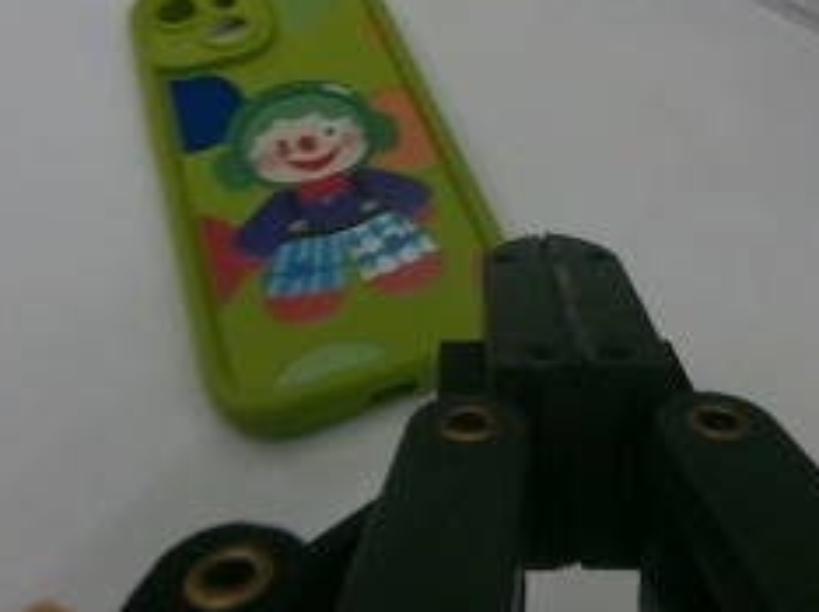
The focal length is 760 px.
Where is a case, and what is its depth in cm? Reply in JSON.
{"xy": [292, 187], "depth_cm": 19.7}
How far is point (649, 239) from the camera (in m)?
0.207
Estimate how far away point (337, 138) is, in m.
0.207
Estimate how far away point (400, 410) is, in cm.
17.5
